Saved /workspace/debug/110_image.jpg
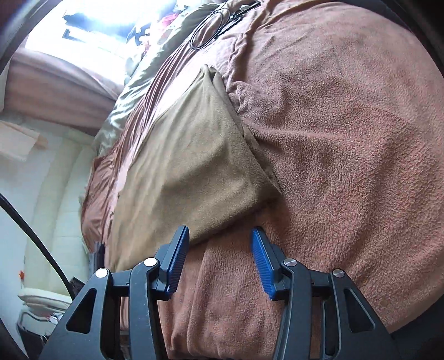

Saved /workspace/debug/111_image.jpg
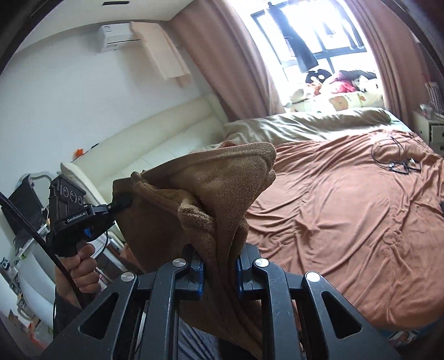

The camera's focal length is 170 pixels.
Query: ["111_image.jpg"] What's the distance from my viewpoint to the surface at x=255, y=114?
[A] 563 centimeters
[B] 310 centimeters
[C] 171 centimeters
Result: [C]
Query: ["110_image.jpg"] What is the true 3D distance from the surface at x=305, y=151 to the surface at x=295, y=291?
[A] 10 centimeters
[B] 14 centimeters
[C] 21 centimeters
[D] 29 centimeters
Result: [A]
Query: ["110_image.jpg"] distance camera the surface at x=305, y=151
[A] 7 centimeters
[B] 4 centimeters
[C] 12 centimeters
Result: [C]
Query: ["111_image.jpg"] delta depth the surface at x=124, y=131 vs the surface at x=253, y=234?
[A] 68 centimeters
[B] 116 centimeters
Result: [A]
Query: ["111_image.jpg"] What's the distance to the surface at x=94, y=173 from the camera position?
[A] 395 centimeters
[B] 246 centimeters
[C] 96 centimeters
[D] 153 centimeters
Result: [C]
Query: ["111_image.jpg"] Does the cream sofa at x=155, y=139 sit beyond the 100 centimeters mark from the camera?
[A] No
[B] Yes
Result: [B]
